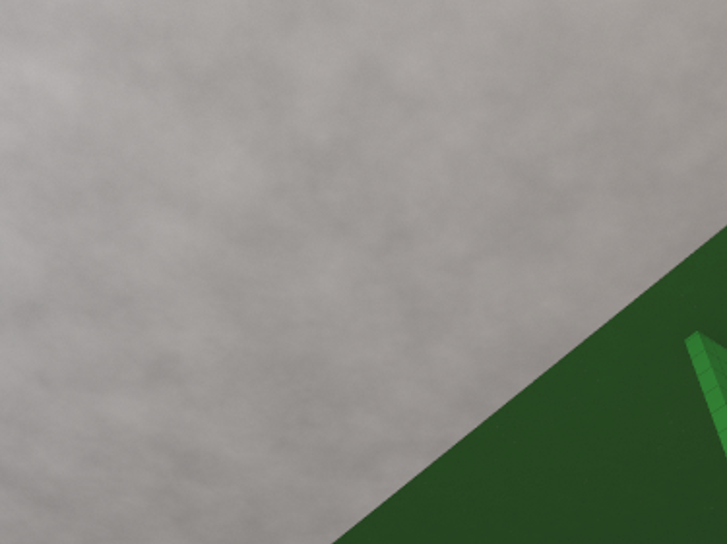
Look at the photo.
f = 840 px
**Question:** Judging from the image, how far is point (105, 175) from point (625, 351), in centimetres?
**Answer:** My estimate is 141.6 cm.

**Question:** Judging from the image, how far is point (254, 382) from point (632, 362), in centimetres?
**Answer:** My estimate is 130.7 cm.

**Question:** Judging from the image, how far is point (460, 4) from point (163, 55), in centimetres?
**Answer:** My estimate is 15.3 cm.

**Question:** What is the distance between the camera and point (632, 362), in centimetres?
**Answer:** 172.4 cm or so.

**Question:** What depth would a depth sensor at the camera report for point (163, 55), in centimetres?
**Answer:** It's 43.4 cm away.

